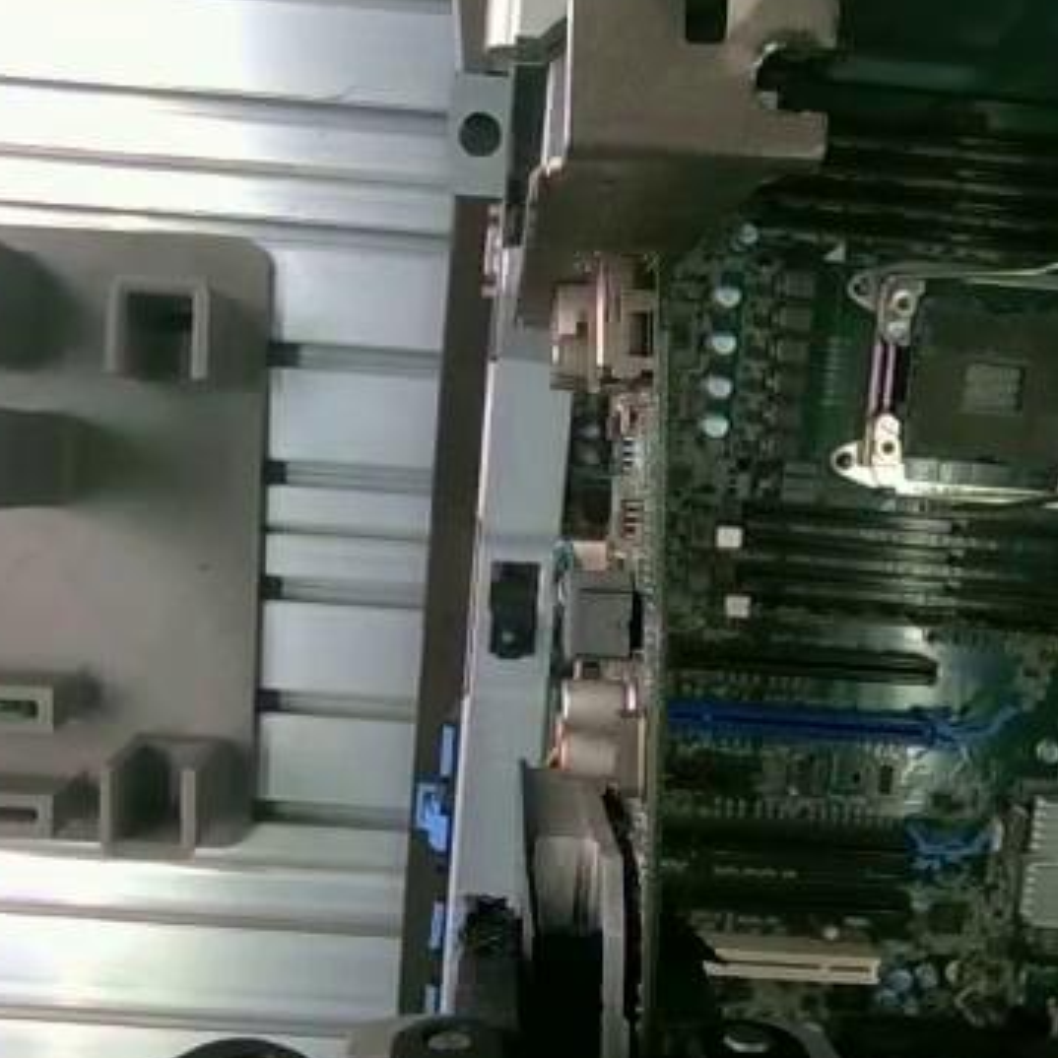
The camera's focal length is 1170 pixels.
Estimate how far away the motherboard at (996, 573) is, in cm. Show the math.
Actual size: about 30.3 cm
Opposite edges: (953, 1014), (1041, 114)
Apparent size = sqrt((1041 - 953)^2 + (1014 - 114)^2) = 904 px
Depth = focal length * actual size / apparent size = 1170 * 30.3 / 904 = 39.2 cm
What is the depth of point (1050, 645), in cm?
39.1
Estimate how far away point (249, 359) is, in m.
0.39
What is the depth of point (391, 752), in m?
0.41
